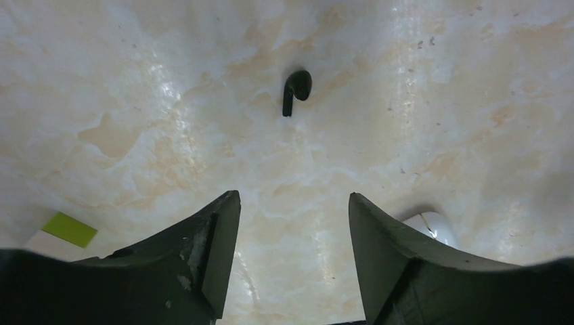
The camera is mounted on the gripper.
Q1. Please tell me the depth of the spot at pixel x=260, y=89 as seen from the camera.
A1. Around 0.181 meters.

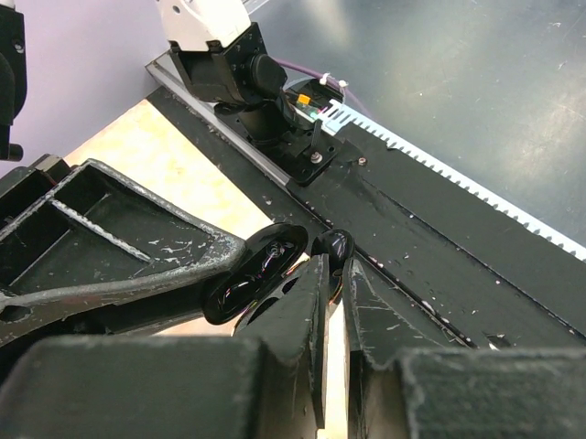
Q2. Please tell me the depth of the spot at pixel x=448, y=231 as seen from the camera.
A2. Around 0.358 meters.

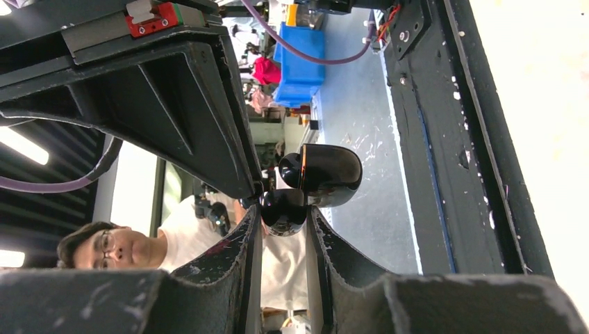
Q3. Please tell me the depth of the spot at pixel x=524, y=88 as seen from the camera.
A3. Around 0.228 meters.

